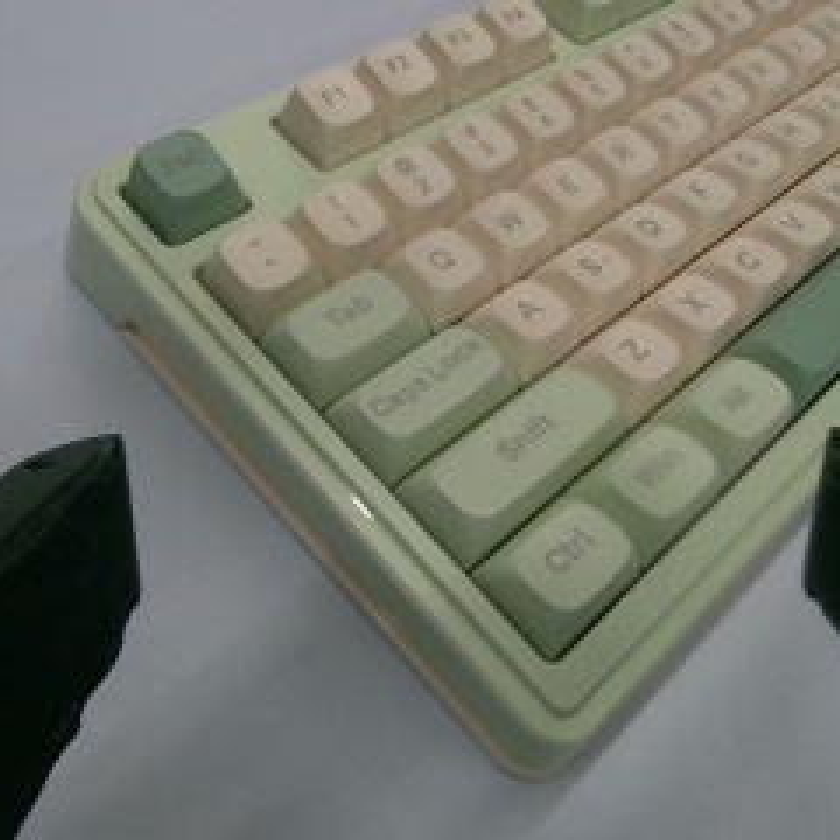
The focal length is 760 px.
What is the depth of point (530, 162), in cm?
17.0
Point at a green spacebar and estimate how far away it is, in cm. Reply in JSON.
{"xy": [806, 341], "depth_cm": 14.7}
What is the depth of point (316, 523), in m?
0.135
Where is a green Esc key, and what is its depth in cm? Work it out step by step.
Location: (183, 194)
Edge pixels: (151, 141), (203, 228)
Size in the image = sqrt((203 - 151)**2 + (228 - 141)**2) = 101 px
True size ~ 1.9 cm
Distance from the camera = focal length * true size / size in the image = 760 * 1.9 / 101 = 14.3 cm
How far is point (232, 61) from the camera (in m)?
0.231
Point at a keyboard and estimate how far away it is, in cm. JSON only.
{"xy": [519, 281], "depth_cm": 15.5}
